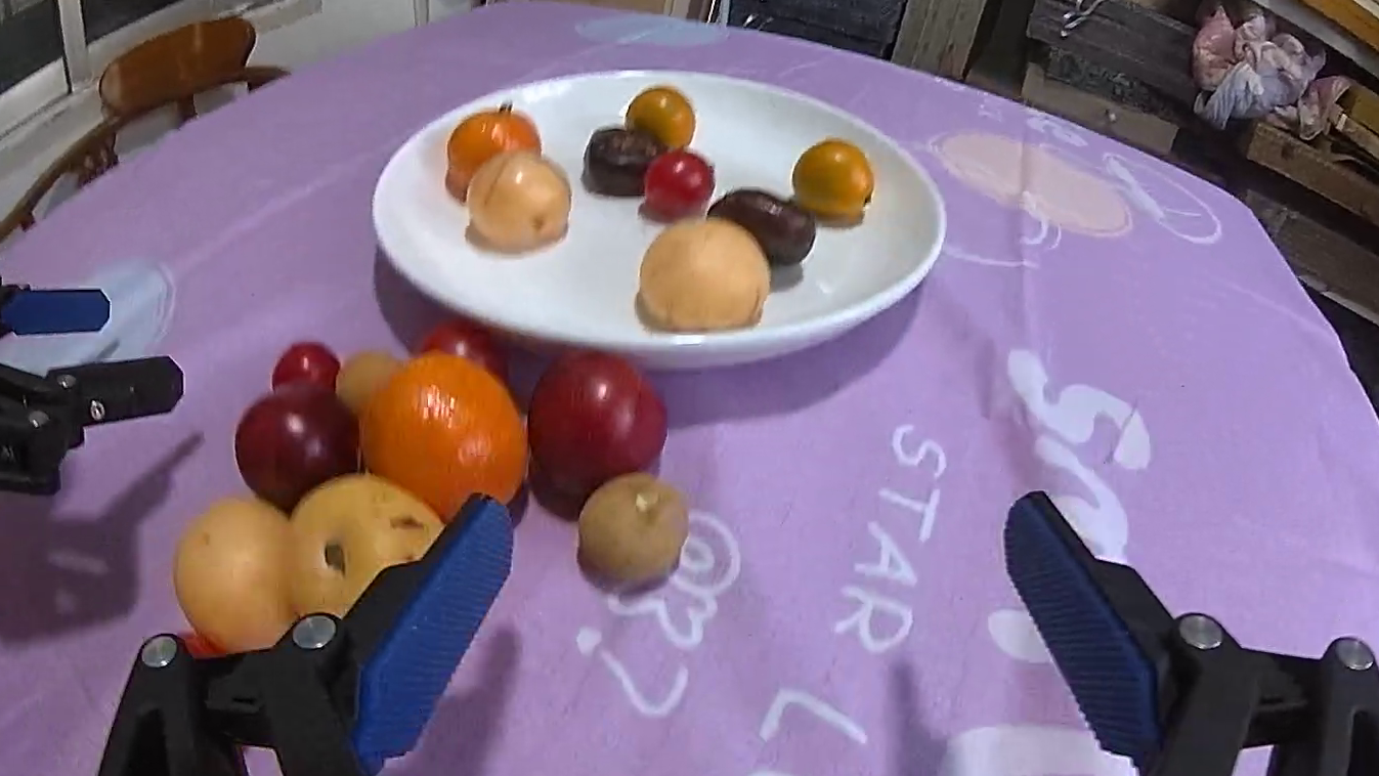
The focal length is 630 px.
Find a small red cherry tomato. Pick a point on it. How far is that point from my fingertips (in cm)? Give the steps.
Where the fingertips would meet: at (762, 501), depth ≈ 12.9 cm
Small red cherry tomato: at (678, 187), depth ≈ 27.0 cm
Forward = object depth − fingertip depth = 27.0 − 12.9 = 14.1 cm
Right of the fingertips ≈ -3.6 cm
Down from the fingertips ≈ -9.8 cm
Total distance = √(forward² + right² + down²) = √(14.1² + (-3.6)² + (-9.8)²) = 17.5 cm
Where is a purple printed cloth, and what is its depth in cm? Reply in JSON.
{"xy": [820, 761], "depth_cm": 12.6}
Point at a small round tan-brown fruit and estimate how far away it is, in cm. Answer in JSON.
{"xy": [633, 520], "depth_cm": 14.9}
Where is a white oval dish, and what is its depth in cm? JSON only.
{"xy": [570, 294], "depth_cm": 23.7}
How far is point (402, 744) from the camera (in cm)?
6.1
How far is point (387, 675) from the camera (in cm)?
6.2
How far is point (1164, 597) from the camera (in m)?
0.17
